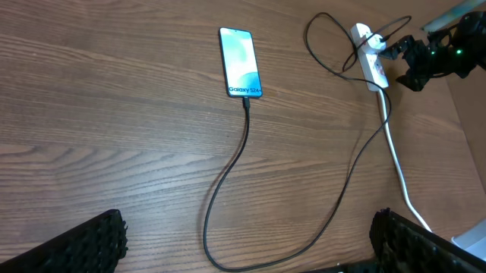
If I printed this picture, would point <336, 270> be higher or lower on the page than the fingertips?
lower
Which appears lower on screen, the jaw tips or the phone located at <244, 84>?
the jaw tips
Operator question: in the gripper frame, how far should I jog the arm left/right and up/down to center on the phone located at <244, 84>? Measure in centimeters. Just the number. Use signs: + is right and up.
(0.1, -5.0)
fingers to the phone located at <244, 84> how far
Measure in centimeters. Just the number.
41.9
